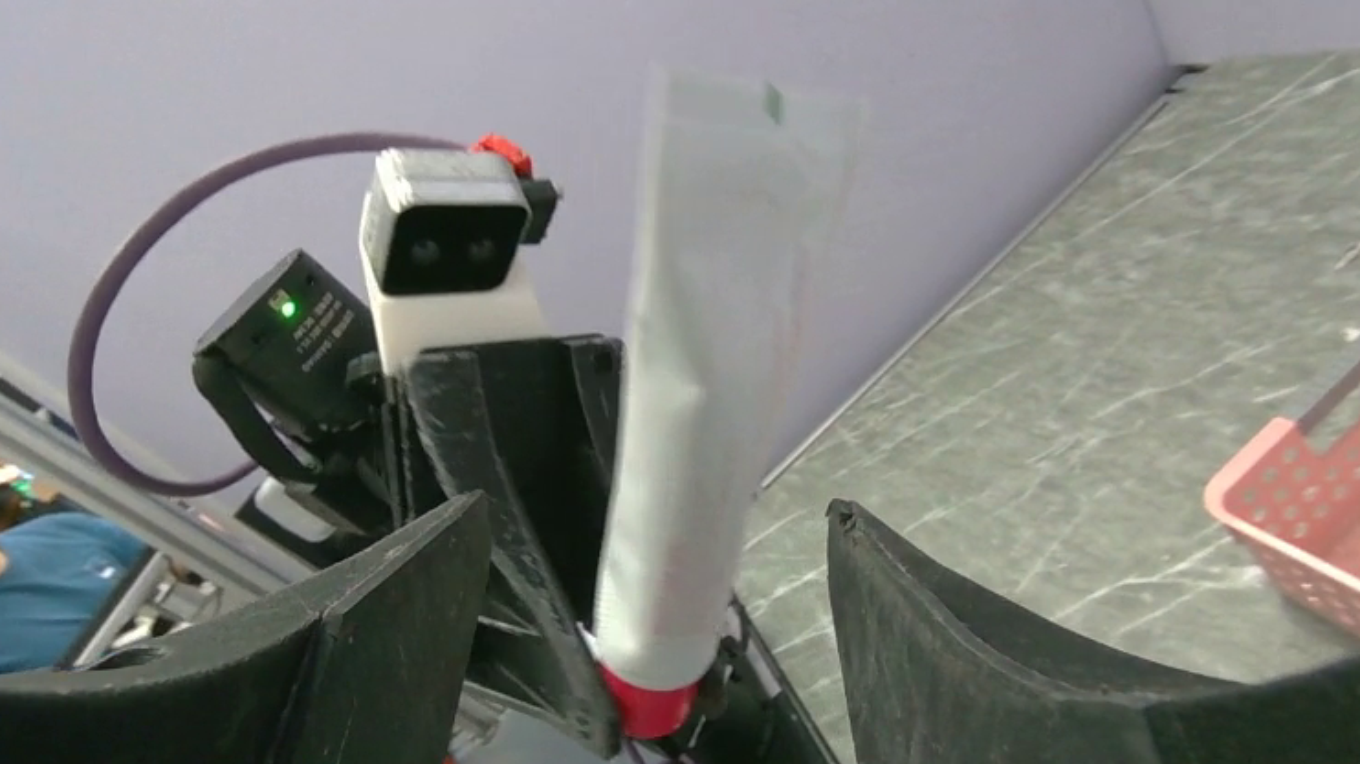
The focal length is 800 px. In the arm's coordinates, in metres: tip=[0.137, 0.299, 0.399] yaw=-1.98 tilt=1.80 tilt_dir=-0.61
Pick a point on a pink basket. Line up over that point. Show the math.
Pink basket: pixel (1329, 508)
Going straight down, the gripper lands: below the picture
Gap right in the picture: about 0.159 m
Gap up in the picture: about 0.214 m
Picture right, in the arm's axes = (cos(yaw), sin(yaw)) = (cos(-1.98), sin(-1.98)) = (-0.398, -0.917)
Picture up, in the arm's axes = (-sin(yaw), cos(yaw)) = (0.917, -0.398)
Move = gap right * picture right + gap up * picture up = 0.159 * (-0.398, -0.917) + 0.214 * (0.917, -0.398) = (0.133, -0.231) m
Target = tip + move = (0.137, 0.299) + (0.133, -0.231) = (0.270, 0.068) m
Length of the move = sqrt(0.133^2 + (-0.231)^2) = 0.267 m
Already lined up (within 0.02 m)? 0.267 >= 0.02, so no
